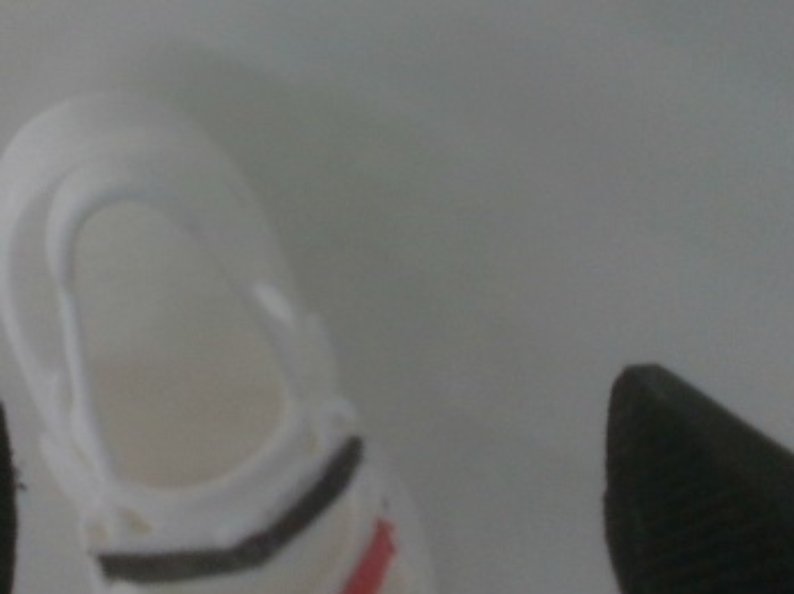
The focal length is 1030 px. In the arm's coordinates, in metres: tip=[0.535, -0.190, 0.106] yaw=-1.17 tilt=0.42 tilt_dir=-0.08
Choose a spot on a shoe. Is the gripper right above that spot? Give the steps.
Shoe: pixel (178, 376)
Where the gripper would land: (240, 346)
Error right in the image ≈ -0.011 m
Error up in the image ≈ -0.005 m
Image right, in the arm's axes = (cos(yaw), sin(yaw)) = (cos(-1.17), sin(-1.17)) = (0.390, -0.921)
Image up, in the arm's axes = (-sin(yaw), cos(yaw)) = (0.921, 0.390)
Move = error right * image right + error up * image up = -0.011 * (0.390, -0.921) + (-0.005) * (0.921, 0.390) = (-0.009, 0.008) m
Target = tip + move = (0.535, -0.190) + (-0.009, 0.008) = (0.526, -0.182) m
Distance to move = sqrt((-0.009)^2 + 0.008^2) = 0.012 m
Lined up (within 0.02 m)? 0.012 < 0.02, so yes
